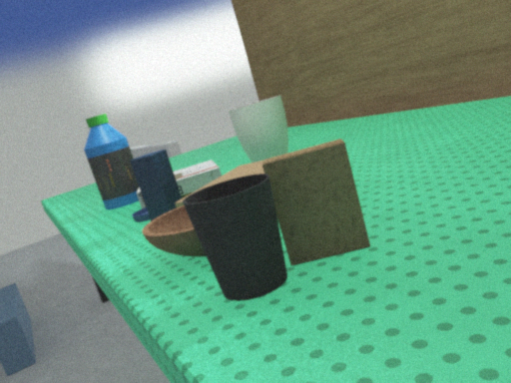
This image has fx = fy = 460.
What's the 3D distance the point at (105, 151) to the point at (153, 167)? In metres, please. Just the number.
0.22
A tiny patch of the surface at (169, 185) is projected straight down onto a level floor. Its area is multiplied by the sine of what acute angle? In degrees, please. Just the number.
0
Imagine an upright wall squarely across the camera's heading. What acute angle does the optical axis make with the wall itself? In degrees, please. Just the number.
79
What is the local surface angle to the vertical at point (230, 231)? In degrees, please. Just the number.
5
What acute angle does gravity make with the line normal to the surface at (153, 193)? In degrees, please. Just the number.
90
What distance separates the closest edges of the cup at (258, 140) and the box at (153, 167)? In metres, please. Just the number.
0.21
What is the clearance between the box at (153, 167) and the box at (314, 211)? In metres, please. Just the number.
0.22
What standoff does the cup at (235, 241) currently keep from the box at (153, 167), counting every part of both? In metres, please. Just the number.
0.21
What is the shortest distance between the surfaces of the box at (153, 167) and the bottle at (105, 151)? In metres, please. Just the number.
0.18
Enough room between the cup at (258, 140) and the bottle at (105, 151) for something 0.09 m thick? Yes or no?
Yes.
